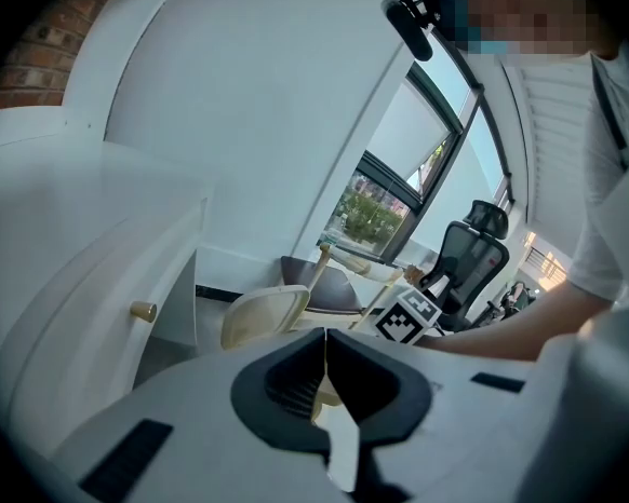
- depth reading for the surface at (x=333, y=165): 26.7 inches
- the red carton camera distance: can't see any red carton
- real distance the surface at (x=382, y=262) to the black office chair at (x=474, y=257): 30.9 inches
